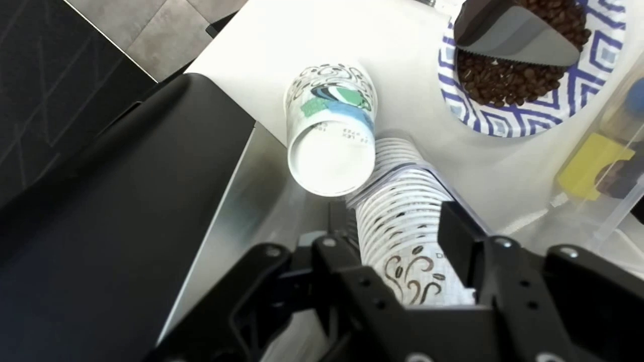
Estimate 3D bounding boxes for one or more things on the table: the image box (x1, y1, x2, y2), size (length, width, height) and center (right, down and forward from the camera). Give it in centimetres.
white paper cup: [284, 61, 377, 197], [8.2, 7.3, 11.2], [0.4, -5.5, 31.6] cm

